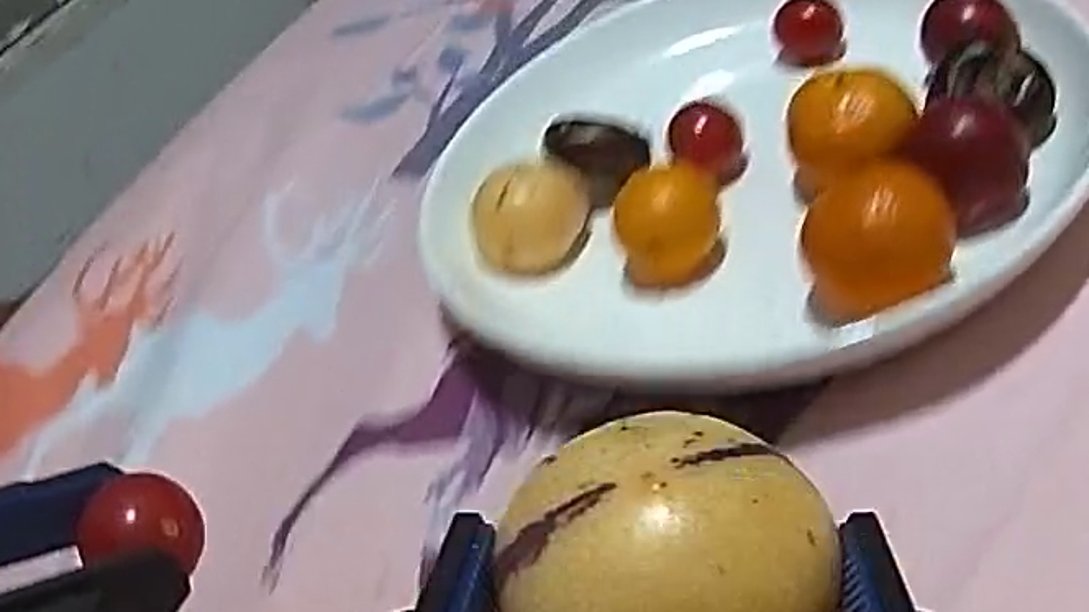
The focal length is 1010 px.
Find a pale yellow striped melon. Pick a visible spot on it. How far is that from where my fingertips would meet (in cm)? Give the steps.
Where the fingertips would meet: pixel (679, 565), depth ≈ 12.9 cm
Pale yellow striped melon: pixel (665, 593), depth ≈ 10.1 cm
Forward = object depth - fingertip depth = 10.1 - 12.9 = -2.8 cm
Right of the fingertips ≈ -0.2 cm
Down from the fingertips ≈ -0.5 cm
Total distance = sqrt(forward^2 + right^2 + down^2) = sqrt((-2.8)^2 + (-0.2)^2 + (-0.5)^2) = 2.9 cm
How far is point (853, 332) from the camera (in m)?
0.260
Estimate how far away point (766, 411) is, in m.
0.297
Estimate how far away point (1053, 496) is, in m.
0.243
